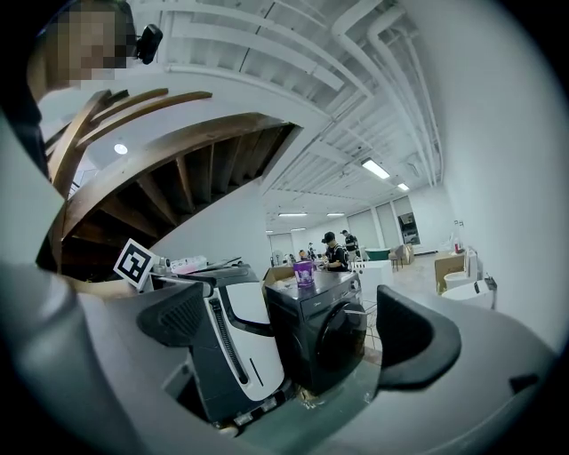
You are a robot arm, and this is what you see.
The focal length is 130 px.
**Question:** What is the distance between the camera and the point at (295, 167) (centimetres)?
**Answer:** About 238.5 cm.

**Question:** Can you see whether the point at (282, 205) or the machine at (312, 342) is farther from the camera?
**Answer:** The point at (282, 205), by depth.

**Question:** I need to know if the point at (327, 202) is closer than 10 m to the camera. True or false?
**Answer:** True

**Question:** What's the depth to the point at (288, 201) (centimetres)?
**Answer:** It's 395.2 cm away.

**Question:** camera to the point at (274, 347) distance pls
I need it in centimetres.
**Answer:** The depth is 63.7 cm.

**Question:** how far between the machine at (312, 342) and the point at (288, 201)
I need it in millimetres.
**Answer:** Close to 3605 mm.

